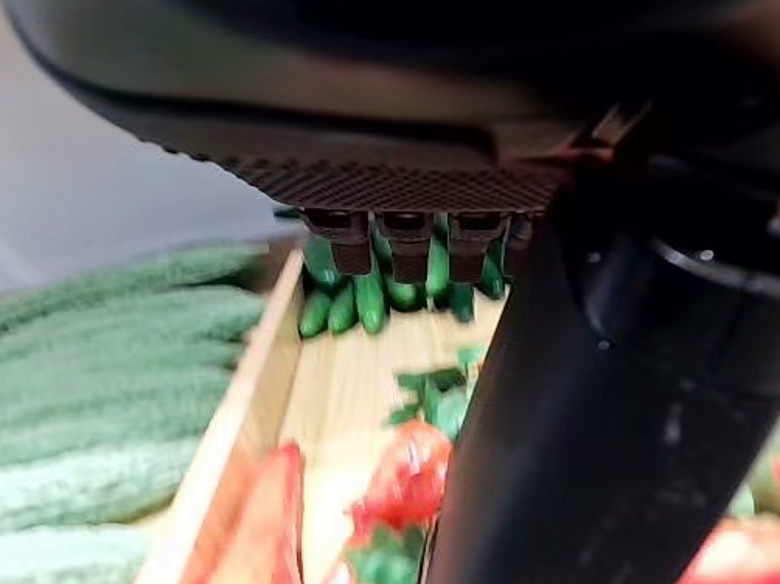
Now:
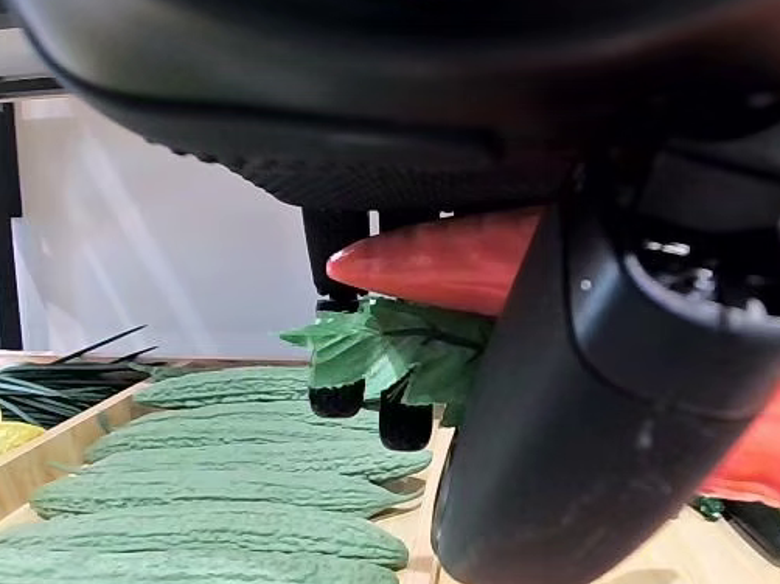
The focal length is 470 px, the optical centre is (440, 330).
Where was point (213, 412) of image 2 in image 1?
[37, 326]
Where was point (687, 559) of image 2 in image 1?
hidden
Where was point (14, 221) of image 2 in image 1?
out of view
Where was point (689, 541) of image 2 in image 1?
hidden
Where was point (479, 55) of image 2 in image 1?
on the gripper
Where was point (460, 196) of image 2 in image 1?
on the gripper
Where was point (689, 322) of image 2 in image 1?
on the gripper
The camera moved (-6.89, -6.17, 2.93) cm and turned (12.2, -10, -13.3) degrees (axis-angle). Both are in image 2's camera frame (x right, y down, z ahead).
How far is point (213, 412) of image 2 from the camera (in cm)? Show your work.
In image 1: (37, 326)
Lens distortion: small
Without the rotation = (37, 326) rotated by (-12.2, 10, 13.3) degrees = (160, 347)
Shift in y = 347 − 412 = -65 px
Pixels from centre = 347 − 330 = 17 px
Depth = (focal length × move down − pixels from centre × move ahead) / shift = (470 × (-6.17) − 17 × 2.93) / (-65) = (-2899.9 − 49.81) / (-65) = -2949.71 / (-65) = 45.4 cm
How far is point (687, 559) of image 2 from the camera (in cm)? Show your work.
In image 1: hidden, so can't triangulate
Estimated depth ≈ 34.2 cm
